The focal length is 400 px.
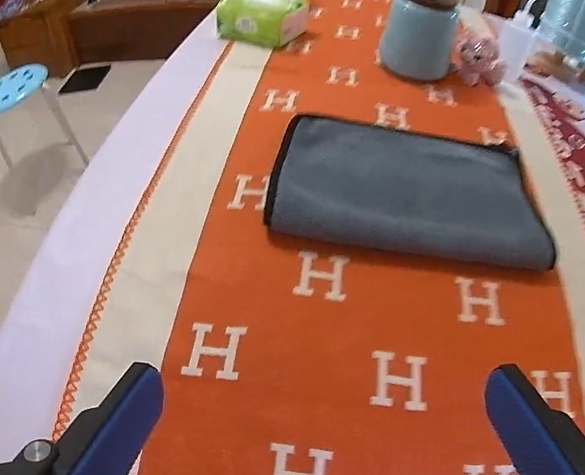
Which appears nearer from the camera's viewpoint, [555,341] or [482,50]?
[555,341]

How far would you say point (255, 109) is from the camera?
0.519 meters

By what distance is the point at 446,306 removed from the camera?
0.345m

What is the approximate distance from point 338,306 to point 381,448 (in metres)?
0.127

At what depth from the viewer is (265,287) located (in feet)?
1.164

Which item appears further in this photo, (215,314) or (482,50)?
(482,50)

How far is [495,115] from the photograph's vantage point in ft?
1.793

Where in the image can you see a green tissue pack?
[264, 20]

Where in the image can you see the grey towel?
[404, 196]

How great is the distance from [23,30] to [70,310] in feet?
8.087

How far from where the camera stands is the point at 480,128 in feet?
1.702

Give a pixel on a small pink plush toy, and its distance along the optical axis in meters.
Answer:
(479, 56), 0.562 meters

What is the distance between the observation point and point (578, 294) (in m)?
0.354

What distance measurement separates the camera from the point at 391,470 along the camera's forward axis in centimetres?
25.8

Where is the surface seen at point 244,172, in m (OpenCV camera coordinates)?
(-0.054, -0.072, 0.443)

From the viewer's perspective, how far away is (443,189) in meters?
0.420

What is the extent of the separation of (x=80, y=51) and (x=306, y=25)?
207.4 cm

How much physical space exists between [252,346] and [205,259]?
0.098 m

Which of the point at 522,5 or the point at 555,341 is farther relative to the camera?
the point at 522,5

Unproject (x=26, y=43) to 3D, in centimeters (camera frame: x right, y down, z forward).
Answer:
(-168.0, -122.4, 188.8)

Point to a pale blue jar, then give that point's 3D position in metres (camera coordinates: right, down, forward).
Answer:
(420, 33), at (0.185, -0.305, 0.519)
